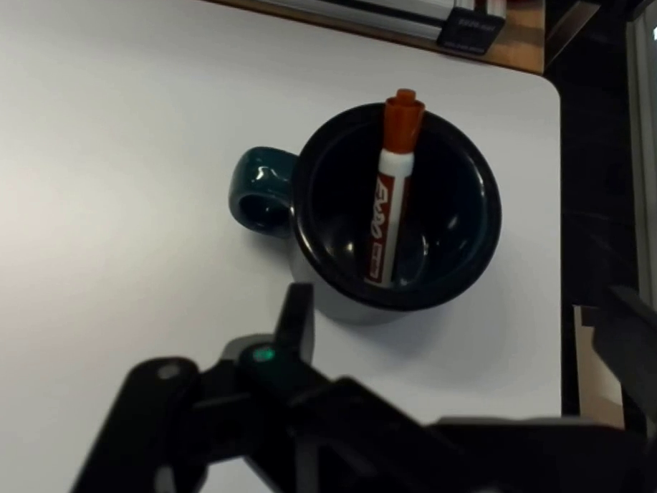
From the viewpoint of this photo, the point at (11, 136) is 32 centimeters away.
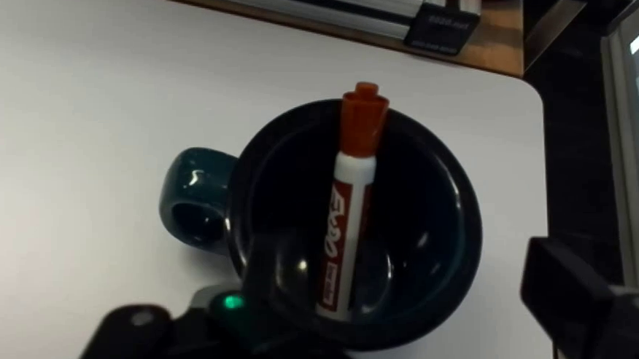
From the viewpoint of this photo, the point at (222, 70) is 33 centimeters away.
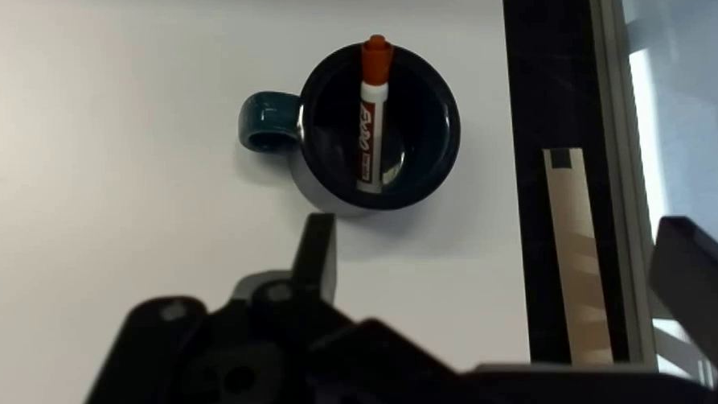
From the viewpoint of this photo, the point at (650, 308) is 127 centimeters away.
